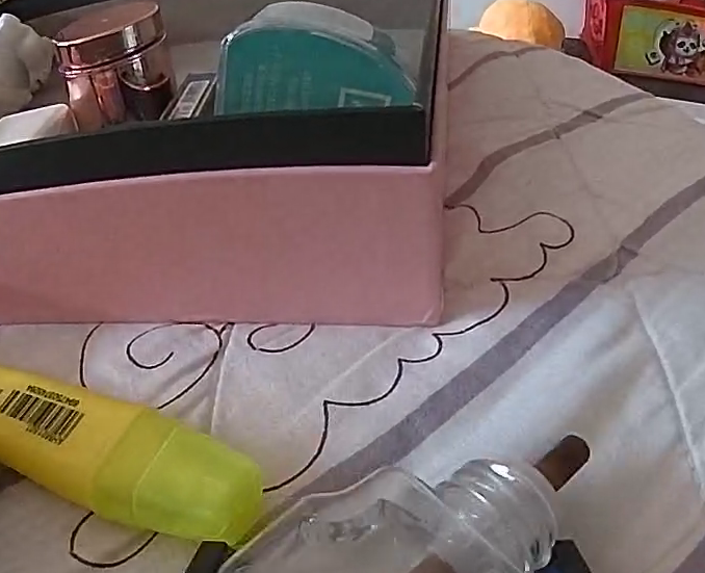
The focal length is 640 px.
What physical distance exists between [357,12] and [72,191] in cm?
22.9

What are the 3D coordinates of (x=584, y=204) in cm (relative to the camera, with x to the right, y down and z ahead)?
(7.2, -2.7, 19.0)

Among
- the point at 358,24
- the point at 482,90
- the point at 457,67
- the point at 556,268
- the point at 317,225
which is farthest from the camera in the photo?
the point at 457,67

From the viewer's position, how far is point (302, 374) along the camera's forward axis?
0.149 m

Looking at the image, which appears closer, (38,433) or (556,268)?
(38,433)

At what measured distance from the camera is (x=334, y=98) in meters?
0.192

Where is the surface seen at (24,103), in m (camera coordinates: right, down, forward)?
(-0.170, -0.102, 0.297)

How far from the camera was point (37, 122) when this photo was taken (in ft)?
0.755

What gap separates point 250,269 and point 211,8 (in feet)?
0.786

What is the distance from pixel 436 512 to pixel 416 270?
63 millimetres

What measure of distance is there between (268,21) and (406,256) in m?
0.094

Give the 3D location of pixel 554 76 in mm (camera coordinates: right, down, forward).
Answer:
(89, -98, 270)

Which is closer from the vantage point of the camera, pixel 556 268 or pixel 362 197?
pixel 362 197

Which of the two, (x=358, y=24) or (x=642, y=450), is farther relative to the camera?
(x=358, y=24)

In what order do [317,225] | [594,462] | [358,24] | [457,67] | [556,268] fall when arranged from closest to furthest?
[594,462] < [317,225] < [556,268] < [358,24] < [457,67]

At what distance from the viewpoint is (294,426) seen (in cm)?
13.6

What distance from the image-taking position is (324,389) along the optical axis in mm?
144

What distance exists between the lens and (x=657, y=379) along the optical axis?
0.442ft

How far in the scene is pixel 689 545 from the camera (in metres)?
0.103

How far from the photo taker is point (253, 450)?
13.3 cm

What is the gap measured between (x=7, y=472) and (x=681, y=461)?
0.507ft

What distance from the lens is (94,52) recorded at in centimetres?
21.9

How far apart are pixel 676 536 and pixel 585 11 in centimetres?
128.6
